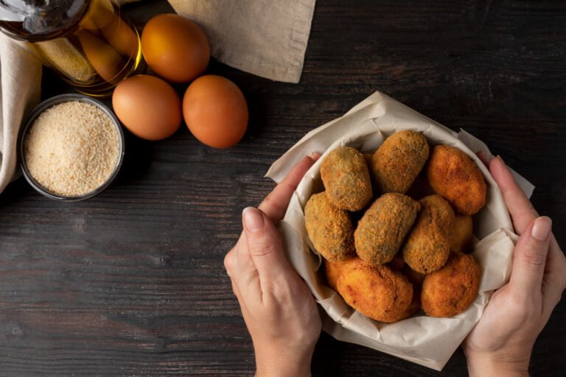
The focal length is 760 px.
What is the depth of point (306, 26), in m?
0.591
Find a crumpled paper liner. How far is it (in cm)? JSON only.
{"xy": [308, 262], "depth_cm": 49.7}
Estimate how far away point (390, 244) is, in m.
0.459
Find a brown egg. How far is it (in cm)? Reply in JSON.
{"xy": [215, 111], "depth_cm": 54.4}
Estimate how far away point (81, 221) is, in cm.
58.5
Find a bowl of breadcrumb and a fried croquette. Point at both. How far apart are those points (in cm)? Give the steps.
Bowl of breadcrumb: pixel (71, 147), depth ≈ 54.9 cm
Fried croquette: pixel (430, 235), depth ≈ 46.2 cm
Difference across the image ≈ 25.1 cm
Depth difference = 54.9 - 46.2 = 8.7 cm
Distance = sqrt(difference across the image^2 + depth difference^2) = sqrt(25.1^2 + 8.7^2) = 26.6 cm
